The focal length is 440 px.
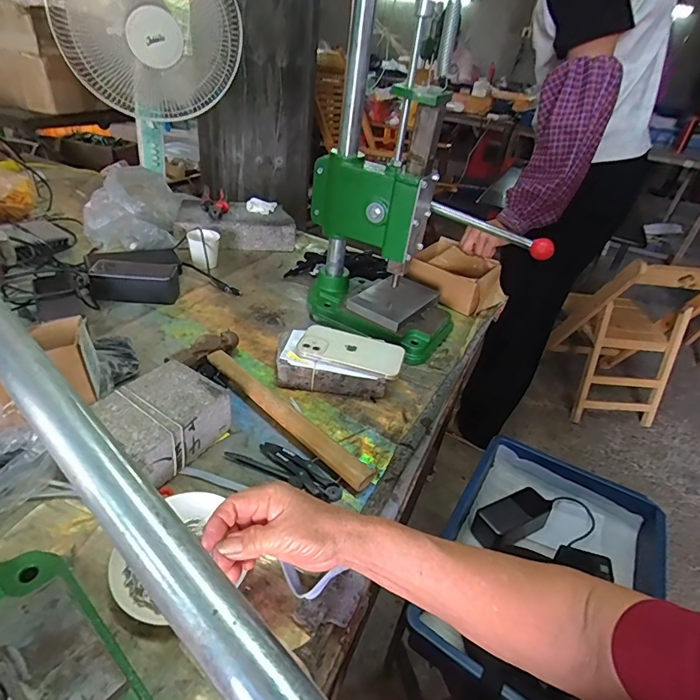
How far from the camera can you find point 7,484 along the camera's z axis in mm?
423

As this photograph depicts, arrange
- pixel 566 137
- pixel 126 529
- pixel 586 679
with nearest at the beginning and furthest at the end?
pixel 126 529 → pixel 586 679 → pixel 566 137

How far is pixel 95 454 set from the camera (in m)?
0.131

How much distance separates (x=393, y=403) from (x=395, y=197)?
299mm

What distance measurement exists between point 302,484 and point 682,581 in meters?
1.067

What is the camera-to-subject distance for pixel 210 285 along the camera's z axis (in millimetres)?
817

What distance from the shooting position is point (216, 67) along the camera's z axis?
1196mm

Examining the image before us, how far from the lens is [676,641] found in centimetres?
25.1

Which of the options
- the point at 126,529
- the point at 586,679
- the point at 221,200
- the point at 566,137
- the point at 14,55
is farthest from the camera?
the point at 14,55

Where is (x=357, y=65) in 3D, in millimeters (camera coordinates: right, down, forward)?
(11, -391, 605)

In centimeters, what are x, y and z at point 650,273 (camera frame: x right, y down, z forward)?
(78.1, -19.8, 114.3)

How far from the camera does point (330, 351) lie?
0.615 m

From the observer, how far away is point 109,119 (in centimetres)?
157.2

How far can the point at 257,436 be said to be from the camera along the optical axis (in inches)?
21.30

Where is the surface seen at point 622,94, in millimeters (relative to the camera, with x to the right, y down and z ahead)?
(473, -444, 765)

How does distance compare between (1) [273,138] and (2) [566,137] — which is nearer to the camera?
(2) [566,137]

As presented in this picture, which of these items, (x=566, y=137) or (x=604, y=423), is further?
(x=604, y=423)

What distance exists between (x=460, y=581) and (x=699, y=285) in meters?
1.290

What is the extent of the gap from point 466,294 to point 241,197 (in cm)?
138.7

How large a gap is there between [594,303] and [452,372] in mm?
890

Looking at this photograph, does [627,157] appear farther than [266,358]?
Yes

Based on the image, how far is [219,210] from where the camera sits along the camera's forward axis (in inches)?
36.48

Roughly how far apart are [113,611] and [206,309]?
0.476 m
